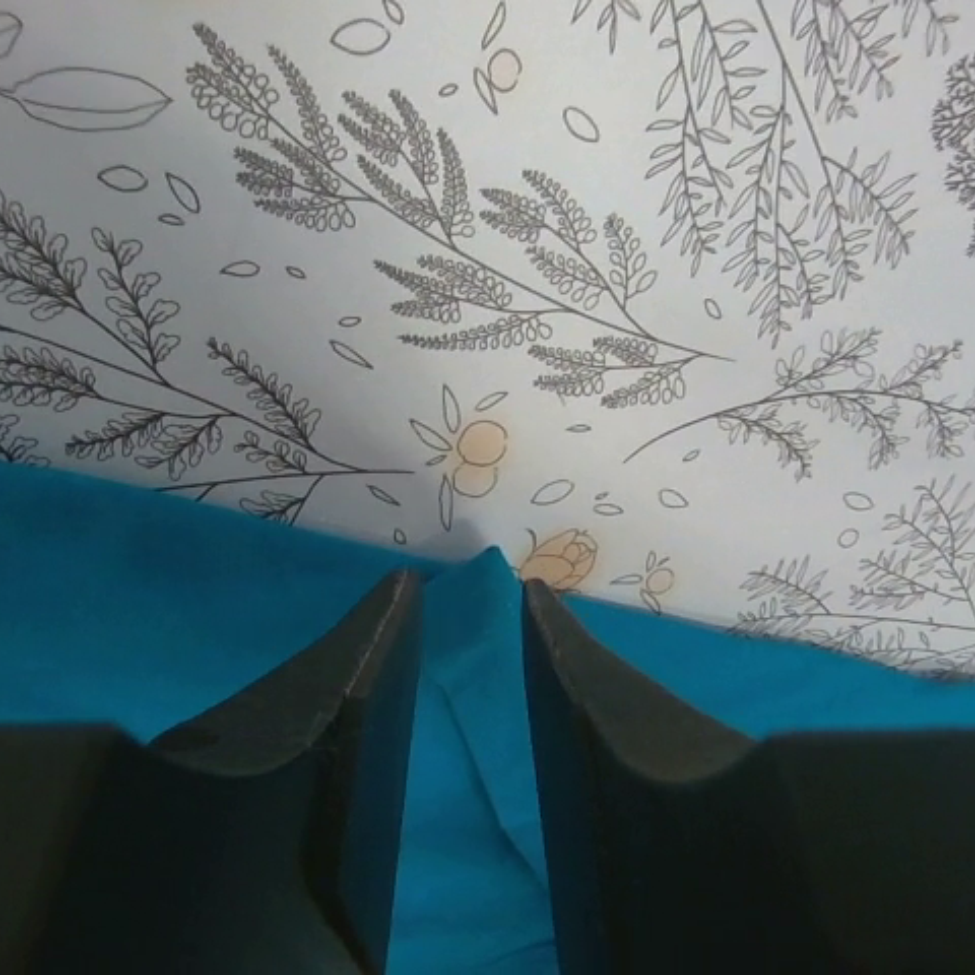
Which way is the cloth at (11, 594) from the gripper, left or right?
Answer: left
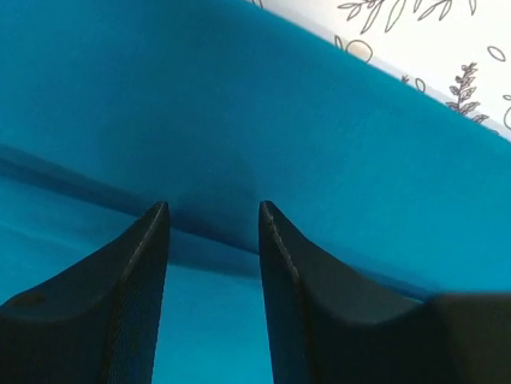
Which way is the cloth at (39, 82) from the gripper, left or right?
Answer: left
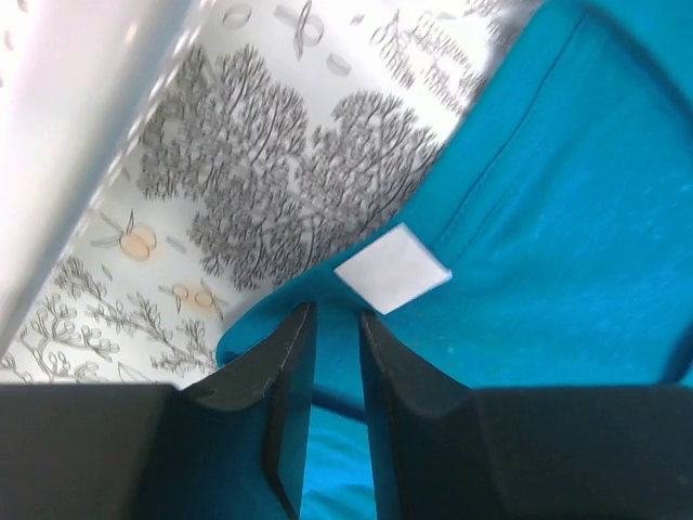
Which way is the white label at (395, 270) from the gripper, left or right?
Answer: right
